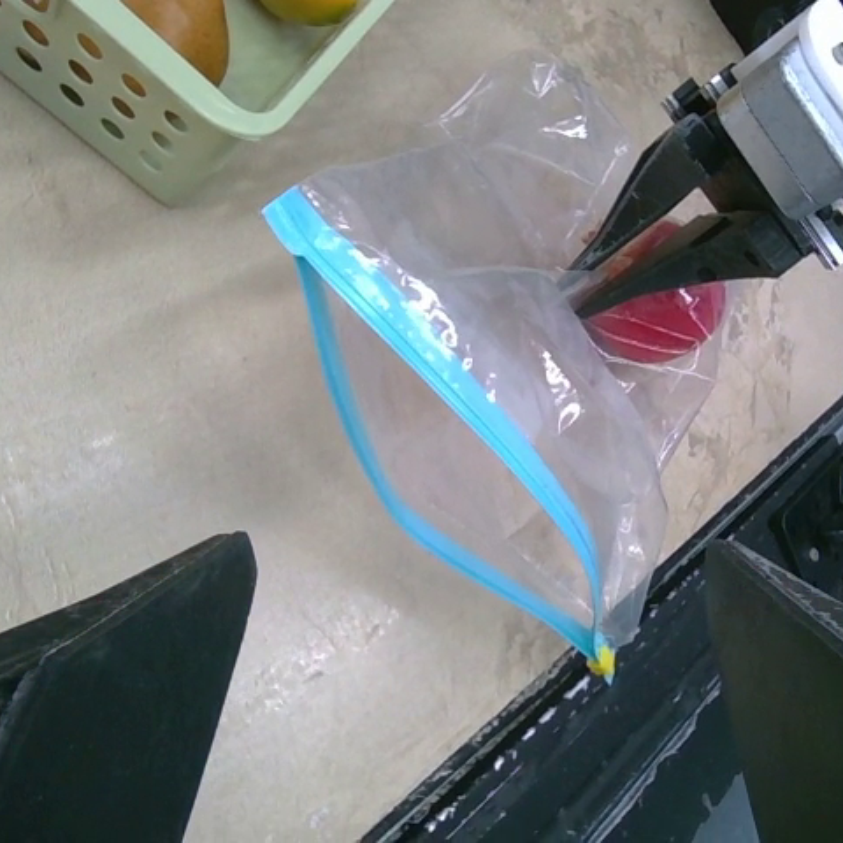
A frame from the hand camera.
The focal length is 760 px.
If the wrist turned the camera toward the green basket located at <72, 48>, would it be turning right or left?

left

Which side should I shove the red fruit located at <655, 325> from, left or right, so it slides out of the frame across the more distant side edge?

right

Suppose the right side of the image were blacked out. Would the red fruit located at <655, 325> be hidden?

yes

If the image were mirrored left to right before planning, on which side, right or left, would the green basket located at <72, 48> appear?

right

